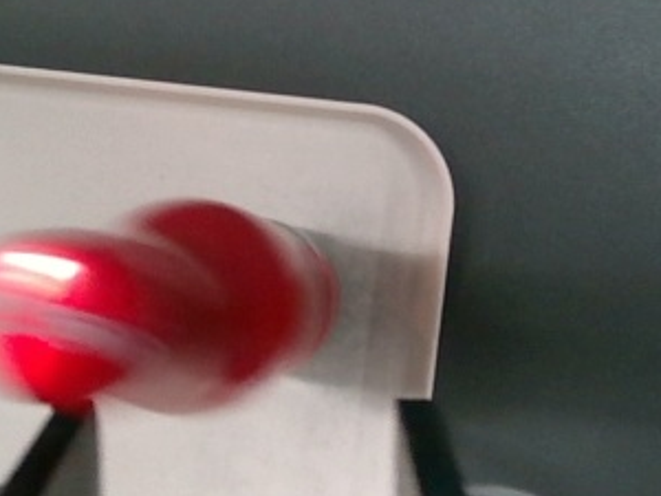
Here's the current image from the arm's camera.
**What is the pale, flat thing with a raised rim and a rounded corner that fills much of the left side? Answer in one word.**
Tray

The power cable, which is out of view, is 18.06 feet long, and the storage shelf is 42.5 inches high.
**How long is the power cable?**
The power cable is 18.06 feet long.

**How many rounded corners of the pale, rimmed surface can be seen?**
One

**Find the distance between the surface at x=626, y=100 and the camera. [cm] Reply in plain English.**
The camera sees the surface at x=626, y=100 at a depth of 29.9 cm.

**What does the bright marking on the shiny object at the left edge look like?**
A white streak of glare

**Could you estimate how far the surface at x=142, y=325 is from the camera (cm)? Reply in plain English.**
The camera depth at the surface at x=142, y=325 is 13.9 cm.

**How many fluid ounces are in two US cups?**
16 fluid ounces

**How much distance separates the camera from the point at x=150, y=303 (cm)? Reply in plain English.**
In camera coordinates, the point at x=150, y=303 has a depth of 14.1 cm.

